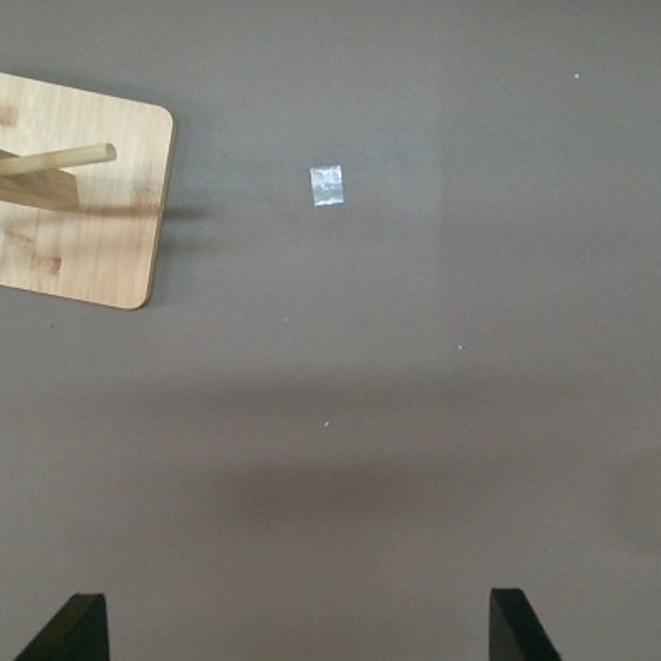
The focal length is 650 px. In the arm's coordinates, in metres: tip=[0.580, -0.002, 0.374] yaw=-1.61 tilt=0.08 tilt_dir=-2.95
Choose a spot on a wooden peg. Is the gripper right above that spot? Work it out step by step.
Wooden peg: pixel (97, 153)
Where the gripper would land: (322, 360)
Gap right in the picture: about -0.117 m
Gap up in the picture: about 0.146 m
Picture right, in the arm's axes = (cos(yaw), sin(yaw)) = (cos(-1.61), sin(-1.61)) = (-0.039, -0.999)
Picture up, in the arm's axes = (-sin(yaw), cos(yaw)) = (0.999, -0.039)
Move = gap right * picture right + gap up * picture up = -0.117 * (-0.039, -0.999) + 0.146 * (0.999, -0.039) = (0.150, 0.111) m
Target = tip + move = (0.580, -0.002) + (0.150, 0.111) = (0.730, 0.109) m
Length of the move = sqrt(0.150^2 + 0.111^2) = 0.187 m
Lined up (within 0.02 m)? 0.187 >= 0.02, so no
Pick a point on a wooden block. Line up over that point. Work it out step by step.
Wooden block: pixel (91, 253)
Where the gripper would land: (322, 360)
Gap right in the picture: about -0.181 m
Gap up in the picture: about 0.093 m
Picture right, in the arm's axes = (cos(yaw), sin(yaw)) = (cos(-1.61), sin(-1.61)) = (-0.039, -0.999)
Picture up, in the arm's axes = (-sin(yaw), cos(yaw)) = (0.999, -0.039)
Move = gap right * picture right + gap up * picture up = -0.181 * (-0.039, -0.999) + 0.093 * (0.999, -0.039) = (0.100, 0.177) m
Target = tip + move = (0.580, -0.002) + (0.100, 0.177) = (0.680, 0.175) m
Length of the move = sqrt(0.100^2 + 0.177^2) = 0.203 m
Already lined up (within 0.02 m)? 0.203 >= 0.02, so no
